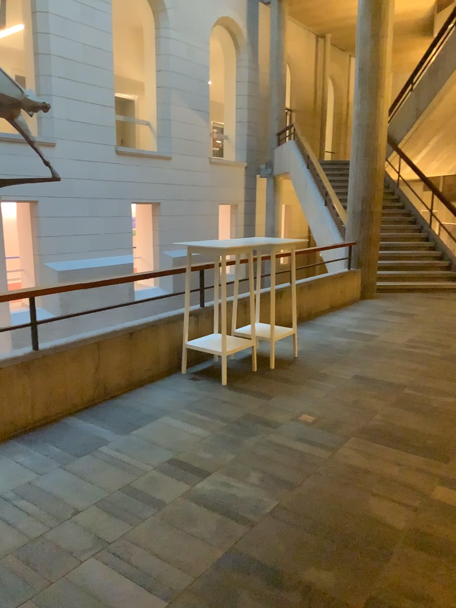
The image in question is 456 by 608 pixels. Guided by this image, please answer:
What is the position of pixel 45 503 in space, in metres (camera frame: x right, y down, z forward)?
(-0.92, 1.04, 2.55)

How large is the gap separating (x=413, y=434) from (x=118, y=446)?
1924 mm

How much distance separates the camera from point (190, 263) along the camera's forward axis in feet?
14.6

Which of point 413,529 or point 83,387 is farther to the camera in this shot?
point 83,387

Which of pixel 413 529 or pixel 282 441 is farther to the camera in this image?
pixel 282 441

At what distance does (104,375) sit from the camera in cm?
395

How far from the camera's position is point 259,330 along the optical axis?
16.0ft

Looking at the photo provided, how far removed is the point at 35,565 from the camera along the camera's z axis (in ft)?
6.97

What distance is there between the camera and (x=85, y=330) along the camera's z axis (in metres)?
3.96

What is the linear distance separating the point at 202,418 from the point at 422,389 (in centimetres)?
186

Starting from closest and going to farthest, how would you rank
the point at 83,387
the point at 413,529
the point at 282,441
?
the point at 413,529
the point at 282,441
the point at 83,387

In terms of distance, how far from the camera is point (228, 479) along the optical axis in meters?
2.80

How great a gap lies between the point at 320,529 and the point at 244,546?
0.38 meters

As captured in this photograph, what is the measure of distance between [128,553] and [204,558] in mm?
335

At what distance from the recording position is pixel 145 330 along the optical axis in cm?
432

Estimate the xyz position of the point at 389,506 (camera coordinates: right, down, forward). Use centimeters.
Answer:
(82, 106, 256)

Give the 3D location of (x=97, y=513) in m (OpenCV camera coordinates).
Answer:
(-0.64, 1.06, 2.48)

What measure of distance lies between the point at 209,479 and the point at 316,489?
58cm

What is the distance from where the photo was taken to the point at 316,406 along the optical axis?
382 cm

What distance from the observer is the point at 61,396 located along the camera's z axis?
3637 mm

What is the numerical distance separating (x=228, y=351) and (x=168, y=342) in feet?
1.78

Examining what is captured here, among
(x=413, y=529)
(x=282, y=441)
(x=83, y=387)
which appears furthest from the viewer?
(x=83, y=387)
